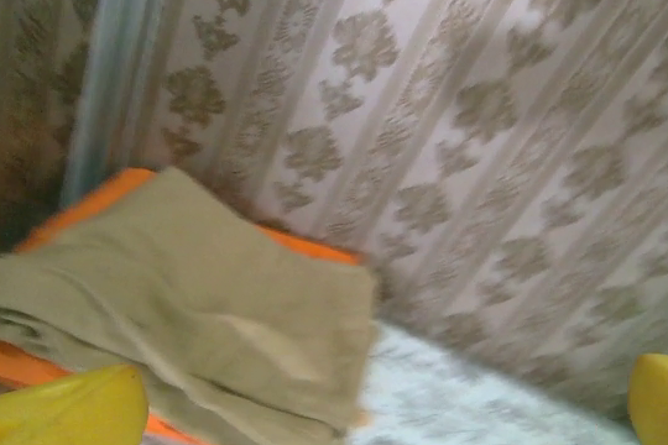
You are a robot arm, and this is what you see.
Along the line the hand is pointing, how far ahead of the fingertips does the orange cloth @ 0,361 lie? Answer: Approx. 18.6 centimetres.
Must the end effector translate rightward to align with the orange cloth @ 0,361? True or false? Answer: False.
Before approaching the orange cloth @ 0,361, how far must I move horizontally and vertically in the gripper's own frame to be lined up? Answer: Left by 26.7 centimetres; down by 17.4 centimetres.
